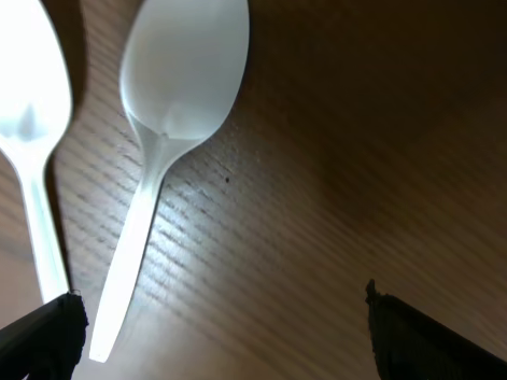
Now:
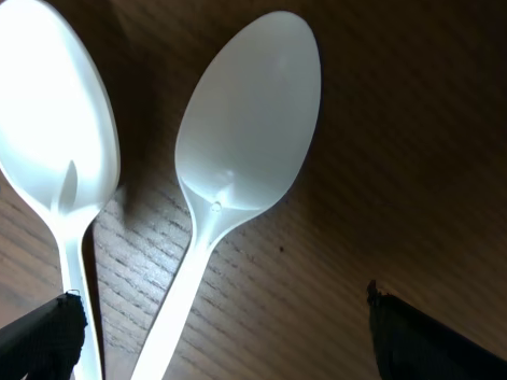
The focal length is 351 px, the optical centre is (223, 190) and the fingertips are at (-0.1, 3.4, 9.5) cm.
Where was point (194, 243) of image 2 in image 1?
[143, 180]
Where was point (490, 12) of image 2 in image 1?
out of view
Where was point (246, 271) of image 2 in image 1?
[197, 202]
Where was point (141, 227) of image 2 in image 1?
[98, 162]
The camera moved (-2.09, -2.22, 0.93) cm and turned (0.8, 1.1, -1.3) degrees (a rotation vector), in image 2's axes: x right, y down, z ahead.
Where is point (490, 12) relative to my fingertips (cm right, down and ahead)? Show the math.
Same point in image 1: out of view, so can't triangulate
Depth ≈ 9.1 cm
Right of the camera = (x - centre x) · depth / focal length = (490 - 223) · 9.1 / 351 = 6.9 cm
Down from the camera = (y - centre y) · depth / focal length = (12 - 190) · 9.1 / 351 = -4.6 cm
Offset = (right, down, depth) - fingertips = (6.9, -4.6, 9.1) - (-0.1, 3.4, 9.5) = (7.0, -8.0, -0.4) cm
Is that point where the fingertips would close? no
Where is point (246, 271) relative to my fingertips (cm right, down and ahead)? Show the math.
Same point in image 1: (197, 202)
Lens distortion: small
Without the rotation = (197, 202) rotated by (-0.8, -1.1, 1.3) degrees = (190, 206)
Parallax in y = 206 - 271 = -65 px
Pixels from centre = 206 - 190 = 16 px
Depth = (focal length · move down - pixels from centre · move ahead) / parallax = (351 · (-2.22) - 16 · 0.93) / (-65) = (-779.22 - 14.88) / (-65) = -794.1 / (-65) = 12.2 cm
Right of the camera = (x - centre x) · depth / focal length = (246 - 223) · 12.2 / 351 = 0.8 cm
Down from the camera = (y - centre y) · depth / focal length = (271 - 190) · 12.2 / 351 = 2.8 cm
Offset = (right, down, depth) - fingertips = (0.8, 2.8, 12.2) - (-0.1, 3.4, 9.5) = (0.9, -0.6, 2.7) cm
Is that point where the fingertips would close? no
